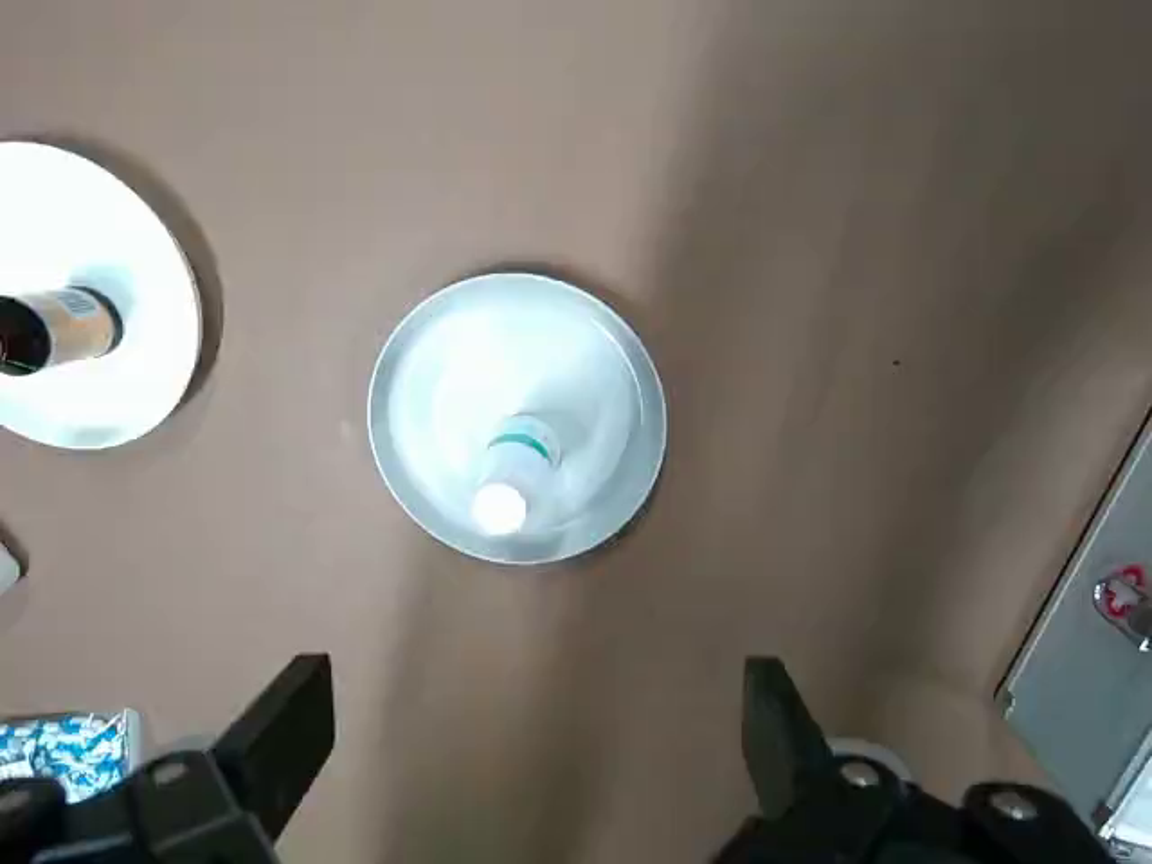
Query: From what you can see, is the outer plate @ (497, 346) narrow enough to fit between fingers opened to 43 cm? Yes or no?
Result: yes
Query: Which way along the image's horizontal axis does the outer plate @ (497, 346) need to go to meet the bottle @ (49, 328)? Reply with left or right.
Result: left
